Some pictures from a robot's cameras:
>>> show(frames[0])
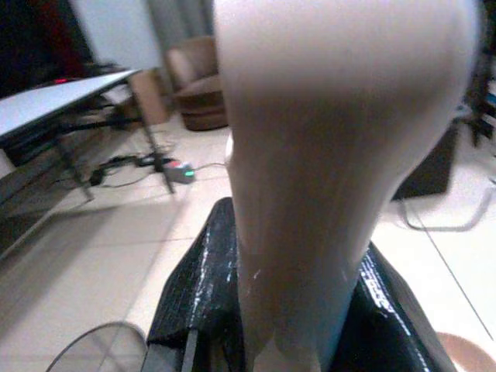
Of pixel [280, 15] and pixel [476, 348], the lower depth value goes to pixel [280, 15].
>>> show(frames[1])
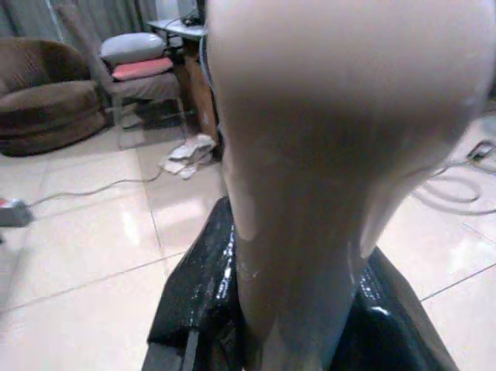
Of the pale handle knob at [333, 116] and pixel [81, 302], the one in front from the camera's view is the pale handle knob at [333, 116].
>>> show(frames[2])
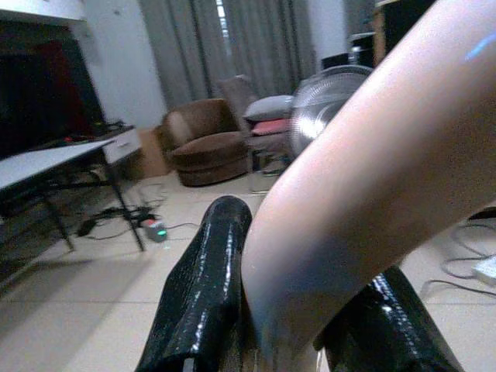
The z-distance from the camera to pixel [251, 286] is 6.1 cm.
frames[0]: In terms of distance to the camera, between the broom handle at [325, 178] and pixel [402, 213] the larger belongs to pixel [402, 213].
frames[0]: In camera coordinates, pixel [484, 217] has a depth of 104.4 cm.
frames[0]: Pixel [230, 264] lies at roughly 6.0 cm from the camera.
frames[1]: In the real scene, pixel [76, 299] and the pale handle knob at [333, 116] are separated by 110.9 cm, point to point.
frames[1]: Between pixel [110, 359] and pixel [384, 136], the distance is 95.0 cm.
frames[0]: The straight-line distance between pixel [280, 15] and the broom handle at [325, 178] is 2.4 cm.
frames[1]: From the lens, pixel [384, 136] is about 5.1 cm away.
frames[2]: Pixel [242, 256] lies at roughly 6.5 cm from the camera.
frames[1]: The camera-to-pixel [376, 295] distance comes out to 6.1 cm.
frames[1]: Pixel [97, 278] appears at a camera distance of 101.4 cm.
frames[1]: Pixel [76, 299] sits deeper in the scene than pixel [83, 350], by 13.0 cm.
